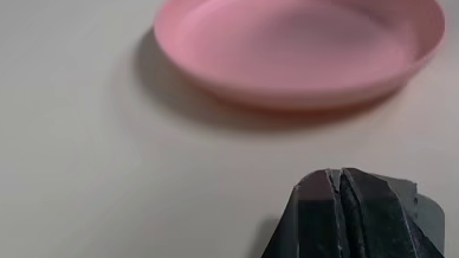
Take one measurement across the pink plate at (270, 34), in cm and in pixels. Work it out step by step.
Real span ~ 17.6 cm
Opposite edges: (155, 34), (441, 34)
Apparent span = 441 - 155 = 286 px
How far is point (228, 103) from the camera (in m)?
0.27
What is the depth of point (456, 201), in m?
0.22
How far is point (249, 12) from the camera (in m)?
0.35
